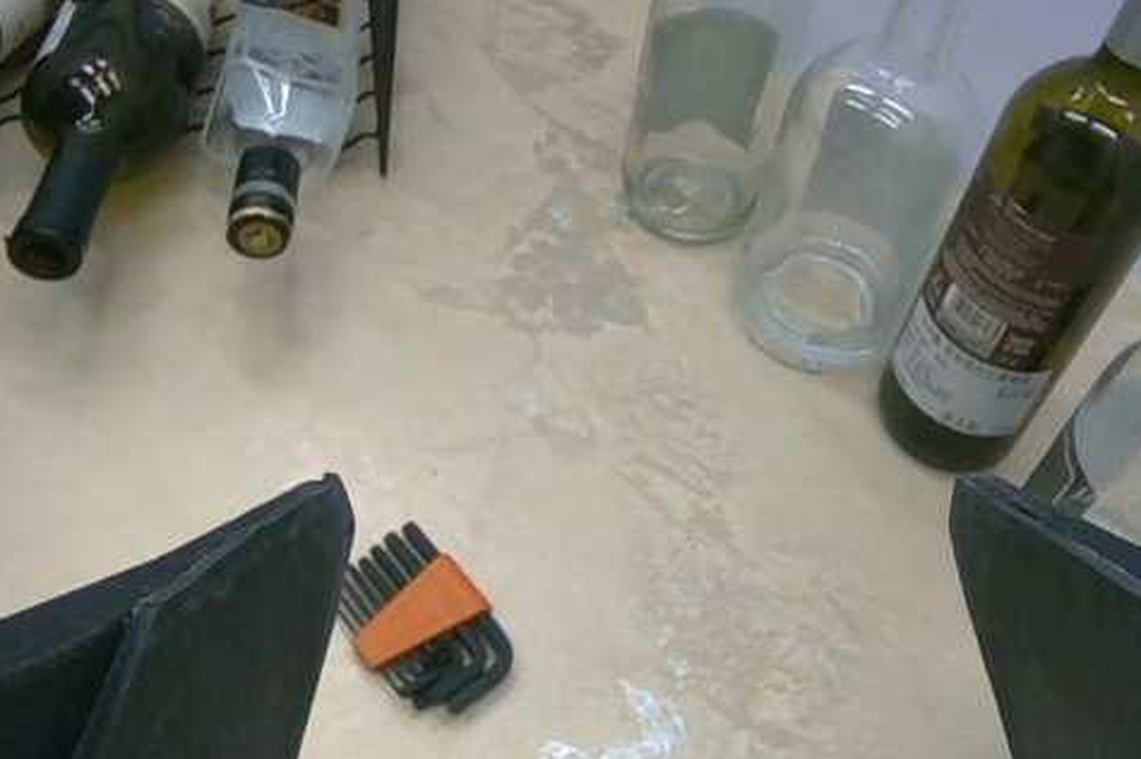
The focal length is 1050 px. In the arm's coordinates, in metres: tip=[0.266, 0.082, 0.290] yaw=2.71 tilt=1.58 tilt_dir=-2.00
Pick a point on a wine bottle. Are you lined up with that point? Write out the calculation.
Wine bottle: pixel (1077, 183)
Going straight down, the gripper lands: below the image
Offset right in the image ≈ 0.175 m
Offset up in the image ≈ 0.219 m
Image right, in the arm's axes = (cos(yaw), sin(yaw)) = (cos(2.71), sin(2.71)) = (-0.908, 0.418)
Image up, in the arm's axes = (-sin(yaw), cos(yaw)) = (-0.418, -0.908)
Move = offset right * image right + offset up * image up = 0.175 * (-0.908, 0.418) + 0.219 * (-0.418, -0.908) = (-0.250, -0.126) m
Goal = tip + move = (0.266, 0.082) + (-0.250, -0.126) = (0.016, -0.044) m
Length of the move = sqrt((-0.250)^2 + (-0.126)^2) = 0.280 m
Lined up (within 0.02 m)? 0.280 >= 0.02, so no
